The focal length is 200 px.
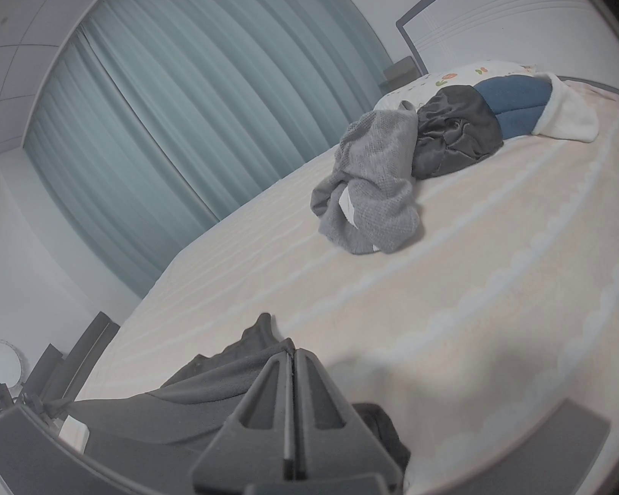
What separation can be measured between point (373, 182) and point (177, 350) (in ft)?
1.31

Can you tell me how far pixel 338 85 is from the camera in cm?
108.0

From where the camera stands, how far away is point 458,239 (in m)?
0.17

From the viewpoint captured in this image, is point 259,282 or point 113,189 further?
point 113,189

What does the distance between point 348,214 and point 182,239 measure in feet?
5.37

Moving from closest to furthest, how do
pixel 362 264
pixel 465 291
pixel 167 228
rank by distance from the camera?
pixel 465 291, pixel 362 264, pixel 167 228

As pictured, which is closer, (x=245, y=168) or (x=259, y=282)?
(x=259, y=282)

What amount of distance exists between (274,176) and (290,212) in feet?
2.93

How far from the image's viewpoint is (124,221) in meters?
1.30

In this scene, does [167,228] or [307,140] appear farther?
[167,228]

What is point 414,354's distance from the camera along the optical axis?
11.9 cm

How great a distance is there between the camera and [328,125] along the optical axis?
118.7cm

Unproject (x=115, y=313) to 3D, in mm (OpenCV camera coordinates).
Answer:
(-2118, 737, 1489)

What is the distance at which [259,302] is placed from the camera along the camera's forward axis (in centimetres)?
26.2

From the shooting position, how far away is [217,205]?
133.2 cm

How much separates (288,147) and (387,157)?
45.63 inches

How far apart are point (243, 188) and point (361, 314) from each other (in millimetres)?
1318

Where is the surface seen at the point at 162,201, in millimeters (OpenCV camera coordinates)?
(-1139, -366, 1270)

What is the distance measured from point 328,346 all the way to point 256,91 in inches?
54.22

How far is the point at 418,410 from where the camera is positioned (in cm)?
9.0

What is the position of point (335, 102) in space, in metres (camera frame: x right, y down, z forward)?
(0.186, -0.941, 1.118)

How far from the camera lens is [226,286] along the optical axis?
36.8 centimetres

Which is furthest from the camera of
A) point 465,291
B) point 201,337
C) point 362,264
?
point 201,337
